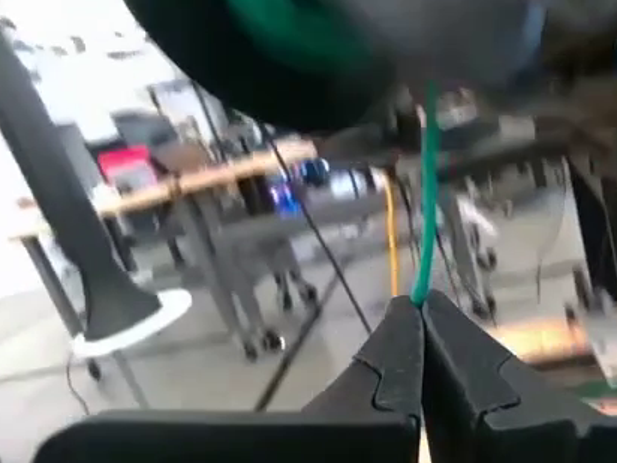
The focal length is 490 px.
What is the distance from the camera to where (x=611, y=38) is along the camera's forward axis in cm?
13.7

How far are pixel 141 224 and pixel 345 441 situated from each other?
11.757 feet

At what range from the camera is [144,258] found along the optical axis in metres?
3.75

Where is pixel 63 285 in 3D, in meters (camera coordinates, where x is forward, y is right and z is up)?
(3.263, -1.513, -0.338)

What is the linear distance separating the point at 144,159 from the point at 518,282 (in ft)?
6.67

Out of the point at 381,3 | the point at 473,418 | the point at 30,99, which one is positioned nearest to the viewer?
the point at 473,418

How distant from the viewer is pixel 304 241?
2865 mm

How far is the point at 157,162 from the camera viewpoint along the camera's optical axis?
2.67 meters

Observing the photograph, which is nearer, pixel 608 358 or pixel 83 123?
pixel 608 358

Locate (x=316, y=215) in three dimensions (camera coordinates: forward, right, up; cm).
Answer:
(223.8, 4.5, 7.6)

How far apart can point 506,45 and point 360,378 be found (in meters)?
0.10

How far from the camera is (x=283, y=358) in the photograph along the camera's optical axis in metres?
2.53

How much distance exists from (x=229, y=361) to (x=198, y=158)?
1.10 meters

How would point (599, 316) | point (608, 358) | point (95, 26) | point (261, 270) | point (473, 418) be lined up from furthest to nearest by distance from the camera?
point (95, 26) > point (261, 270) > point (599, 316) > point (608, 358) > point (473, 418)

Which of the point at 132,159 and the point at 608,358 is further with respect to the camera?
the point at 132,159

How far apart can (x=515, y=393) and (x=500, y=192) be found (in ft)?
12.12

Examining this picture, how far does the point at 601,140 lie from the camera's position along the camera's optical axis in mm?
212

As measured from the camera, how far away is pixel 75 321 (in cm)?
329.4

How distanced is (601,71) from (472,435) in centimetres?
13.8

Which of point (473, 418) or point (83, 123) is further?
point (83, 123)

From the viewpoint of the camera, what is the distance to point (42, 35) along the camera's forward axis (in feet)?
14.65

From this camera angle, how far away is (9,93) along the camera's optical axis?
1.58 m

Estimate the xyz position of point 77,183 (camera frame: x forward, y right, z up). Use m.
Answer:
(1.656, -0.727, 0.153)
